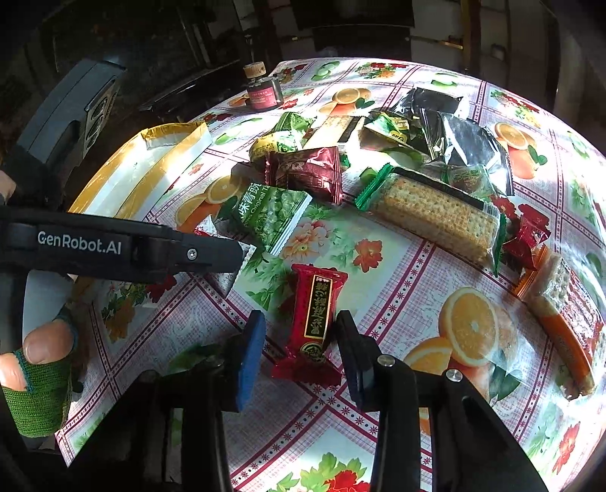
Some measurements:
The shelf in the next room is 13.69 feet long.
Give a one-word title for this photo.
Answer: Snacks
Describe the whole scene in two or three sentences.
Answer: Many wrapped snacks in red, green, silver and clear packaging are scattered over a table with a fruit and flower patterned cloth. Black gripper jaws reach in from the bottom on either side of a small red packet, and another gripper labelled GenRobot.AI comes in from the left. A small bottle with a stopper stands near the far edge of the table, and the background is dark.
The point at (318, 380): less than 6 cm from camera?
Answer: nope
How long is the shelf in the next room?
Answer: The shelf in the next room is 13.69 feet long.
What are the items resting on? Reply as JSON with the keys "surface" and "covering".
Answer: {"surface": "table", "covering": "tablecloth printed with fruit and flowers"}
